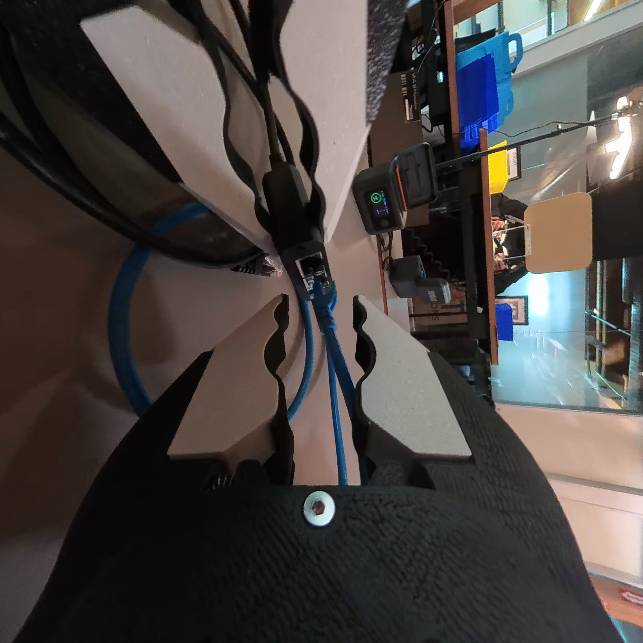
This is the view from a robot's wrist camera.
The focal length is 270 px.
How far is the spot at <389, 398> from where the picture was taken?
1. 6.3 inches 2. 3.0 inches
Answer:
2.
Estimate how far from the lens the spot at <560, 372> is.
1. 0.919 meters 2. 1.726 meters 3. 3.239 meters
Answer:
3.
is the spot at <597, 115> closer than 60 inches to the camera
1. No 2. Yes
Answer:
1.
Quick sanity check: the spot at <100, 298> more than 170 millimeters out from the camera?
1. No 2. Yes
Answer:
1.
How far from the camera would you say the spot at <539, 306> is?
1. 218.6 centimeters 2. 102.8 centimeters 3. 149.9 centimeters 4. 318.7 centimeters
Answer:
4.
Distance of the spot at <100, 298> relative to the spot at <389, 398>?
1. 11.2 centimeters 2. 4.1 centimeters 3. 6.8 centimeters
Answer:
1.
